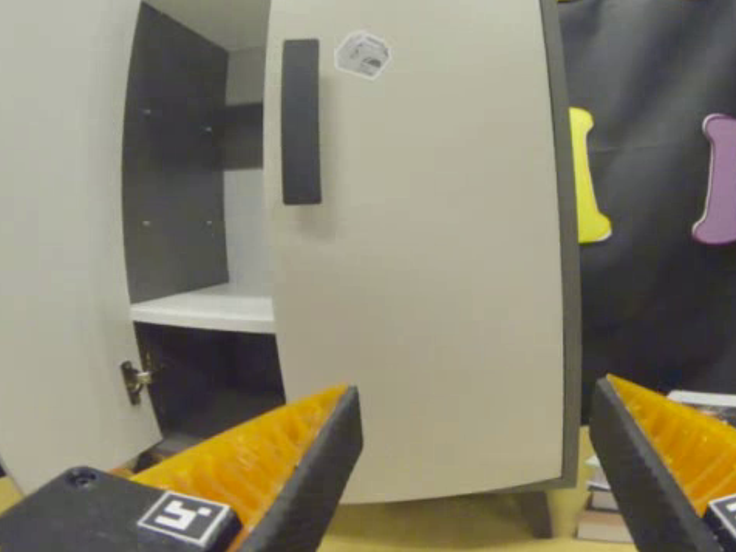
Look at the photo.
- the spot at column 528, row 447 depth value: 441 millimeters
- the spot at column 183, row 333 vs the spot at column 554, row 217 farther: the spot at column 183, row 333
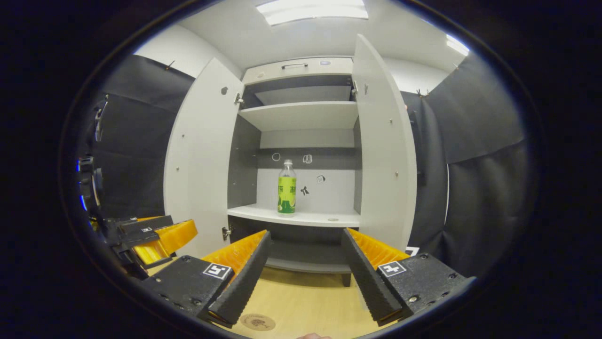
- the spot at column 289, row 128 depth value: 739 millimeters
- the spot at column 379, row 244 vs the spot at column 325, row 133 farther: the spot at column 325, row 133
